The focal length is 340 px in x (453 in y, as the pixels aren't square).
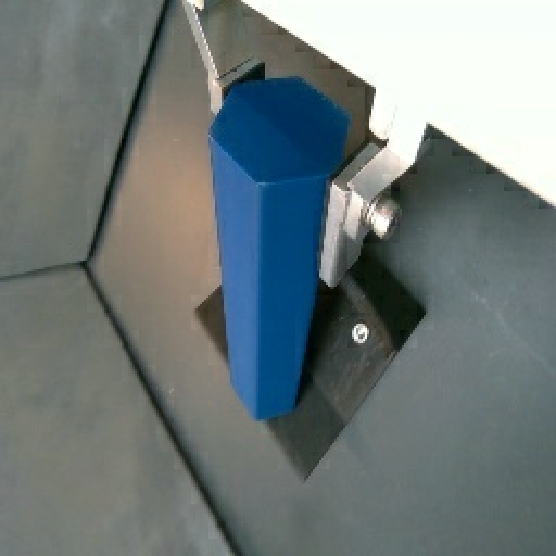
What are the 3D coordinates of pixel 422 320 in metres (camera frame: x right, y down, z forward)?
(0.092, 0.019, 0.205)

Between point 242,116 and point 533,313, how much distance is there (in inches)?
6.57

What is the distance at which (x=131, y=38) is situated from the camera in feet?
0.989

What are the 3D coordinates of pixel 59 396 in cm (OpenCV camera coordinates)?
(-21.8, 9.1, 34.5)

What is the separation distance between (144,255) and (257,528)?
22.0cm

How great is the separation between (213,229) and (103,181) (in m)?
0.149

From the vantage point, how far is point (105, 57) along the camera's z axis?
307mm

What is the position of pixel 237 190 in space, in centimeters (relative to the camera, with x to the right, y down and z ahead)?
(-1.1, -2.2, 11.4)

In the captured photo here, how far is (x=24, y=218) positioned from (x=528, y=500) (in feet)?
1.540

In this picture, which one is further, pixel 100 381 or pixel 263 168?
pixel 100 381

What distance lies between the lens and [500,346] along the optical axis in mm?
184

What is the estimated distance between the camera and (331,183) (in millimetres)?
109

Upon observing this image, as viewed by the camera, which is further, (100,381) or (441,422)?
(100,381)

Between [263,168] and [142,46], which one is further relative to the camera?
[142,46]

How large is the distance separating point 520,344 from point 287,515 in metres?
0.190

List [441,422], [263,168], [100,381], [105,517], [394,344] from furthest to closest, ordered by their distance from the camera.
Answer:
[100,381], [105,517], [441,422], [394,344], [263,168]

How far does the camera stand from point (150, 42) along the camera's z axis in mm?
306

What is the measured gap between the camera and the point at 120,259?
0.365 metres

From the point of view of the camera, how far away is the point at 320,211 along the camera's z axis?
11.7 centimetres

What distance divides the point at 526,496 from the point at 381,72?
7.83 inches

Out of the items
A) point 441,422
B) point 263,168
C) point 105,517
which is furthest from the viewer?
point 105,517

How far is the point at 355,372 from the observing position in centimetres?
22.3

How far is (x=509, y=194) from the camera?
6.97 inches
